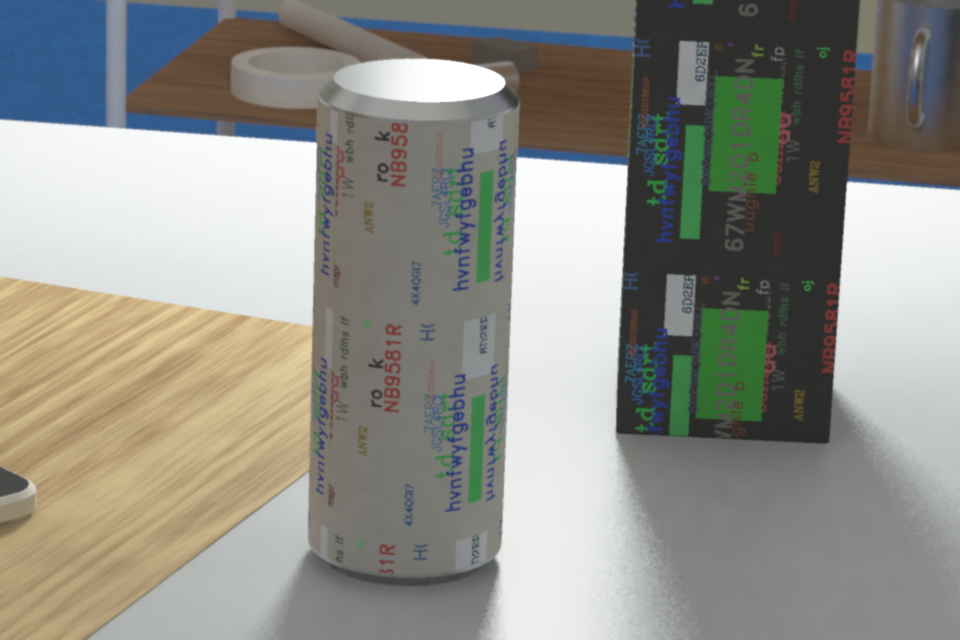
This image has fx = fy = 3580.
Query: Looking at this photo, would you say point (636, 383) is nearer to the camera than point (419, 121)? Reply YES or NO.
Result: NO
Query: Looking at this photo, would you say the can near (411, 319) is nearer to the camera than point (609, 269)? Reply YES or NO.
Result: YES
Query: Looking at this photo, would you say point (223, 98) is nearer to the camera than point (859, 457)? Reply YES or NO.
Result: NO
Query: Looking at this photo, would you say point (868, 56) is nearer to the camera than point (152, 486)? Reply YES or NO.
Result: NO
